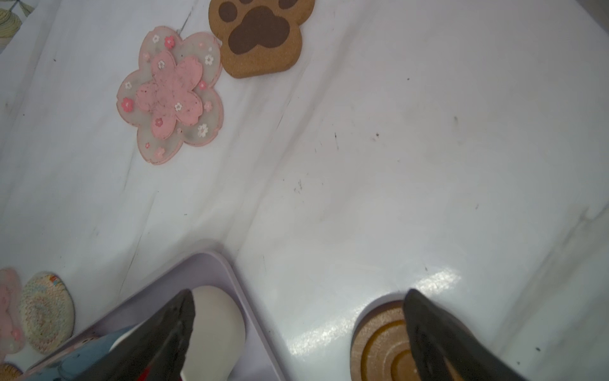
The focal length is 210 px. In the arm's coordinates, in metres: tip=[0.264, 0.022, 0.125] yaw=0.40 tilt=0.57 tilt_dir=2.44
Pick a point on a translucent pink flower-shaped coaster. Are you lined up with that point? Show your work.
Translucent pink flower-shaped coaster: pixel (170, 102)
Going straight down, the gripper lands at: (326, 240)
Offset right in the picture: about -0.184 m
Offset up in the picture: about 0.142 m
Picture right, in the arm's axes = (cos(yaw), sin(yaw)) = (cos(0.40), sin(0.40)) = (0.921, 0.389)
Picture up, in the arm's axes = (-sin(yaw), cos(yaw)) = (-0.389, 0.921)
Move = offset right * picture right + offset up * picture up = -0.184 * (0.921, 0.389) + 0.142 * (-0.389, 0.921) = (-0.225, 0.059) m
Goal = tip + move = (0.264, 0.022) + (-0.225, 0.059) = (0.039, 0.081) m
Length of the move = sqrt((-0.225)^2 + 0.059^2) = 0.233 m
Lined up (within 0.02 m)? 0.233 >= 0.02, so no
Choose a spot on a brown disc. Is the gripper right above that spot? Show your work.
Brown disc: pixel (381, 355)
Going straight down, the gripper lands at: (326, 240)
Offset right in the picture: about 0.048 m
Offset up in the picture: about -0.087 m
Picture right, in the arm's axes = (cos(yaw), sin(yaw)) = (cos(0.40), sin(0.40)) = (0.921, 0.389)
Picture up, in the arm's axes = (-sin(yaw), cos(yaw)) = (-0.389, 0.921)
Move = offset right * picture right + offset up * picture up = 0.048 * (0.921, 0.389) + (-0.087) * (-0.389, 0.921) = (0.078, -0.061) m
Goal = tip + move = (0.264, 0.022) + (0.078, -0.061) = (0.342, -0.039) m
Length of the move = sqrt(0.078^2 + (-0.061)^2) = 0.099 m
Lined up (within 0.02 m)? 0.099 >= 0.02, so no
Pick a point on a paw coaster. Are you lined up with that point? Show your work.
Paw coaster: pixel (257, 28)
Going straight down, the gripper lands at: (326, 240)
Offset right in the picture: about -0.069 m
Offset up in the picture: about 0.201 m
Picture right, in the arm's axes = (cos(yaw), sin(yaw)) = (cos(0.40), sin(0.40)) = (0.921, 0.389)
Picture up, in the arm's axes = (-sin(yaw), cos(yaw)) = (-0.389, 0.921)
Move = offset right * picture right + offset up * picture up = -0.069 * (0.921, 0.389) + 0.201 * (-0.389, 0.921) = (-0.142, 0.158) m
Goal = tip + move = (0.264, 0.022) + (-0.142, 0.158) = (0.122, 0.180) m
Length of the move = sqrt((-0.142)^2 + 0.158^2) = 0.212 m
Lined up (within 0.02 m)? 0.212 >= 0.02, so no
